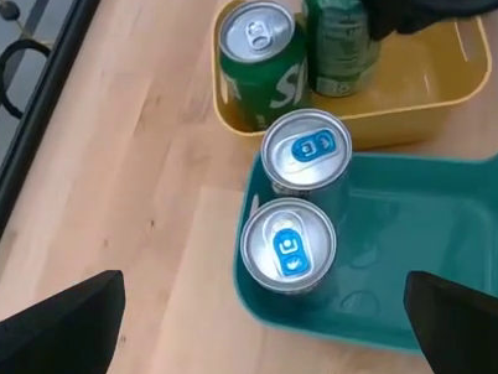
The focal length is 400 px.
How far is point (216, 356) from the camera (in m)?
0.348
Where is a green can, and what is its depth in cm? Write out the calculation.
Position in the image: (262, 35)
Endpoints: (221, 68), (306, 61)
Apparent span = √((306 - 221)² + (68 - 61)²) = 85 px
Real span ≈ 6.3 cm
Depth = focal length × real span / apparent span = 400 × 6.3 / 85 = 29.6 cm
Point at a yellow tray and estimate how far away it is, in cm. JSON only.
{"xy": [435, 62], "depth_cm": 37.2}
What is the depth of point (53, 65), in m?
0.478
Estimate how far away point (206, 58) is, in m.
0.448
